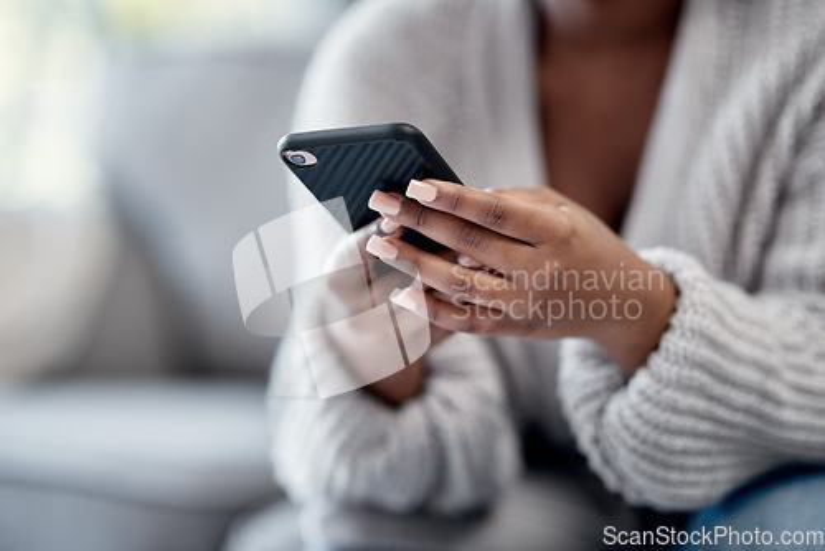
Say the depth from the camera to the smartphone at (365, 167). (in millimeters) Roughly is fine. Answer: 594 millimetres
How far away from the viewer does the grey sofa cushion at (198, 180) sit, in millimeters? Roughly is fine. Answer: 1358 millimetres
